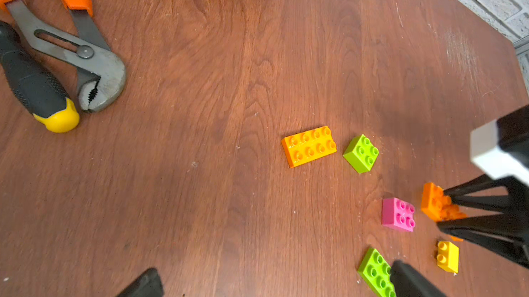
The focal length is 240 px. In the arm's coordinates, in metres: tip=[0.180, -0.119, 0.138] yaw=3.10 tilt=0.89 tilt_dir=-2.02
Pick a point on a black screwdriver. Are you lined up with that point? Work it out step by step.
Black screwdriver: at (37, 89)
Where the gripper would land if lowered vertically: (211, 246)
Gap right in the picture ≈ -0.134 m
Gap up in the picture ≈ 0.103 m
Picture right, in the arm's axes = (cos(yaw), sin(yaw)) = (cos(3.10), sin(3.10)) = (-0.999, 0.042)
Picture up, in the arm's axes = (-sin(yaw), cos(yaw)) = (-0.042, -0.999)
Move = gap right × picture right + gap up × picture up = -0.134 × (-0.999, 0.042) + 0.103 × (-0.042, -0.999) = (0.130, -0.109) m
Target = tip + move = (0.180, -0.119) + (0.130, -0.109) = (0.310, -0.228) m
Length of the move = √(0.130² + (-0.109)²) = 0.170 m
Lined up (within 0.02 m)? 0.170 ≥ 0.02, so no
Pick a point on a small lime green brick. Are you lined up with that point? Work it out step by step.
Small lime green brick: at (360, 154)
Where the gripper would land if lowered vertically: (211, 246)
Gap right in the picture ≈ 0.165 m
Gap up in the picture ≈ 0.094 m
Picture right, in the arm's axes = (cos(yaw), sin(yaw)) = (cos(3.10), sin(3.10)) = (-0.999, 0.042)
Picture up, in the arm's axes = (-sin(yaw), cos(yaw)) = (-0.042, -0.999)
Move = gap right × picture right + gap up × picture up = 0.165 × (-0.999, 0.042) + 0.094 × (-0.042, -0.999) = (-0.169, -0.087) m
Target = tip + move = (0.180, -0.119) + (-0.169, -0.087) = (0.011, -0.206) m
Length of the move = √((-0.169)² + (-0.087)²) = 0.190 m
Lined up (within 0.02 m)? 0.190 ≥ 0.02, so no
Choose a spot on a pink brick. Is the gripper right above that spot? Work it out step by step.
Pink brick: at (398, 210)
Where the gripper would land if lowered vertically: (211, 246)
Gap right in the picture ≈ 0.225 m
Gap up in the picture ≈ 0.033 m
Picture right, in the arm's axes = (cos(yaw), sin(yaw)) = (cos(3.10), sin(3.10)) = (-0.999, 0.042)
Picture up, in the arm's axes = (-sin(yaw), cos(yaw)) = (-0.042, -0.999)
Move = gap right × picture right + gap up × picture up = 0.225 × (-0.999, 0.042) + 0.033 × (-0.042, -0.999) = (-0.226, -0.024) m
Target = tip + move = (0.180, -0.119) + (-0.226, -0.024) = (-0.046, -0.143) m
Length of the move = √((-0.226)² + (-0.024)²) = 0.227 m
Lined up (within 0.02 m)? 0.227 ≥ 0.02, so no
